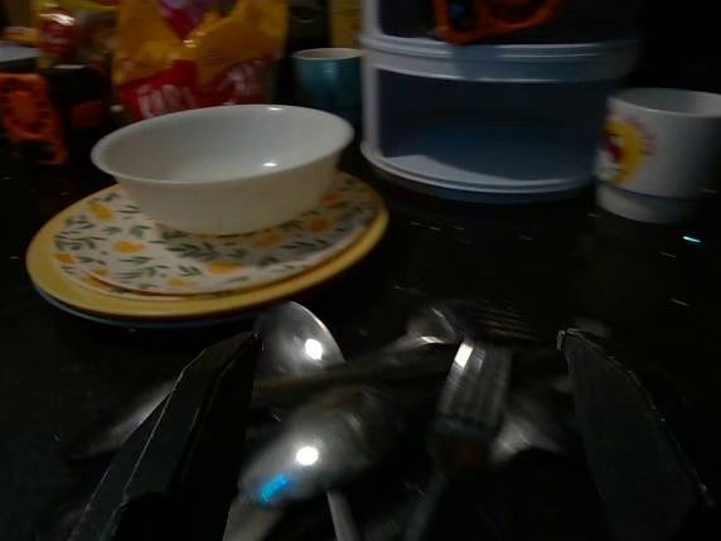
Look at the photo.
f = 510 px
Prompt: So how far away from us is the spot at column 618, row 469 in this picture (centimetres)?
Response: 8.1 cm

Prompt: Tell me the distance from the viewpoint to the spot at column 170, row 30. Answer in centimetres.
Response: 44.6 cm

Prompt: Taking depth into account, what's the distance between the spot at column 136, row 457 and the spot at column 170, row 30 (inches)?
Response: 18.2 in

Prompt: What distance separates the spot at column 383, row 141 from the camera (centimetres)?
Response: 44.7 cm

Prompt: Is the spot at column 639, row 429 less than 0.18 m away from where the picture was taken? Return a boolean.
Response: True

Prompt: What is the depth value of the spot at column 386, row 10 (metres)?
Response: 0.395 m

